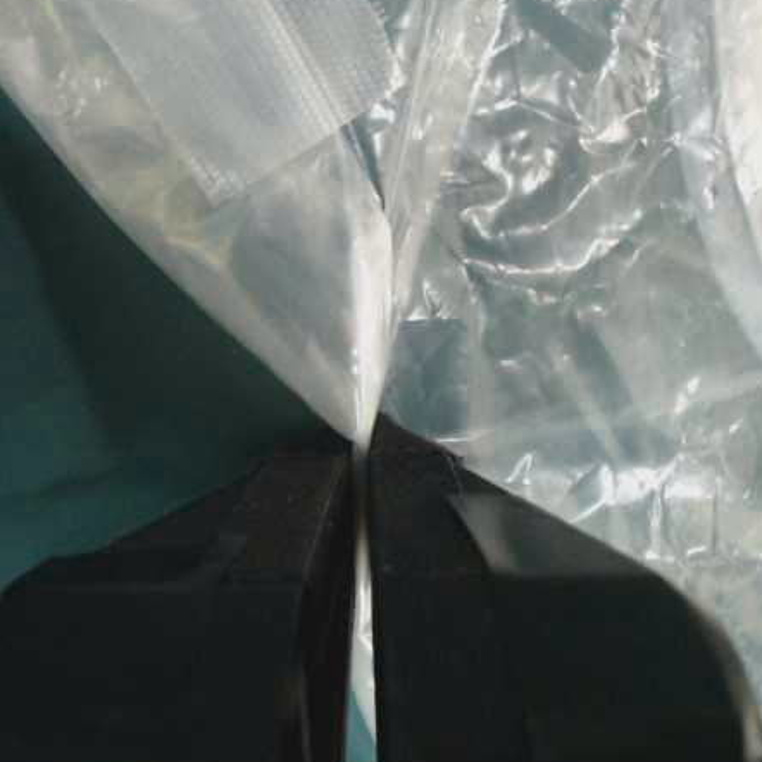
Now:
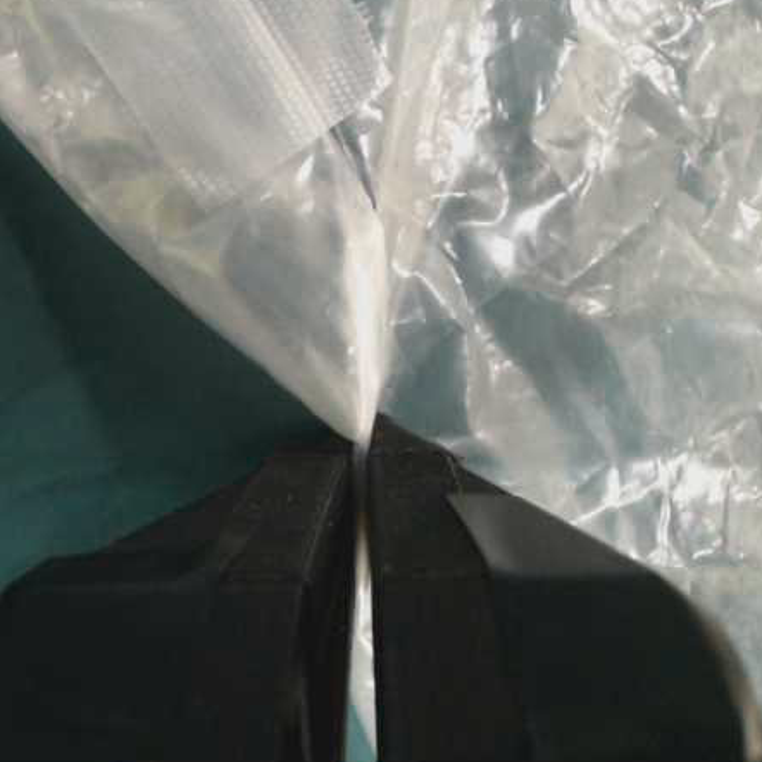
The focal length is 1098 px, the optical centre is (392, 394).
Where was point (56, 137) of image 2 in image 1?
[68, 123]
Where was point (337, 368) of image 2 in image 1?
[339, 367]
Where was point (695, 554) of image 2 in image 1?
[688, 551]
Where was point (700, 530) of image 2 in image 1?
[692, 528]
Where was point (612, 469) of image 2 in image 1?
[608, 468]
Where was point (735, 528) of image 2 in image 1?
[726, 526]
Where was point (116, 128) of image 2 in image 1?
[133, 122]
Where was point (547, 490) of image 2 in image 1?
[543, 489]
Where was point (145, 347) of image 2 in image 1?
[156, 339]
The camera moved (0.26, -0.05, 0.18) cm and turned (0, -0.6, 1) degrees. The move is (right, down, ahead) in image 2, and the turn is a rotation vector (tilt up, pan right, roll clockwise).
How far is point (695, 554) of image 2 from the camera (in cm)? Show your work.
Match in image 1: (688, 551)
Lens distortion: small
With the camera's turn undone = (688, 551) rotated by (0, 0.6, -1) degrees = (703, 546)
Disparity in x = 703 - 695 = 8 px, too small to triangulate
Depth ≈ 19.7 cm
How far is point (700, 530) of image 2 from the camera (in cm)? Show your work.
Match in image 1: (692, 528)
Lens distortion: small
With the camera's turn undone = (692, 528) rotated by (0, 0.6, -1) degrees = (707, 523)
Disparity in x = 707 - 700 = 7 px, too small to triangulate
Depth ≈ 19.6 cm
